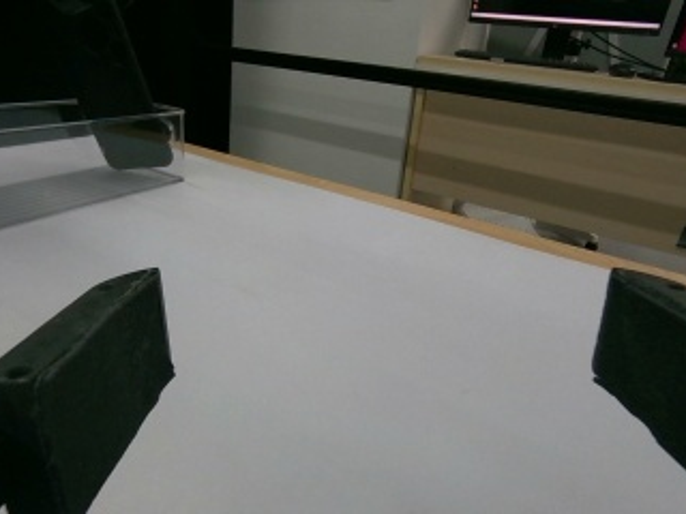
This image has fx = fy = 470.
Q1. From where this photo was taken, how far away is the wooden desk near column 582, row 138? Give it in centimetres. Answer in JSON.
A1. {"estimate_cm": 126.9}

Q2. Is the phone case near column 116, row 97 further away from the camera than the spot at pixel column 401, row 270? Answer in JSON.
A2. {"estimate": true}

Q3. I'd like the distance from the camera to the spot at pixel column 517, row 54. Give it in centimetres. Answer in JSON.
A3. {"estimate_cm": 193.5}

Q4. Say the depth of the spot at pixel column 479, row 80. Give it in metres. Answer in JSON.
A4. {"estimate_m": 1.051}

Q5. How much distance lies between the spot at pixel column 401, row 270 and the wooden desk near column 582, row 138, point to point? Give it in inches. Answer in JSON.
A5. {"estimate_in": 45.2}

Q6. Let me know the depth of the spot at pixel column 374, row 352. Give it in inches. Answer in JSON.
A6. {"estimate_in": 10.2}

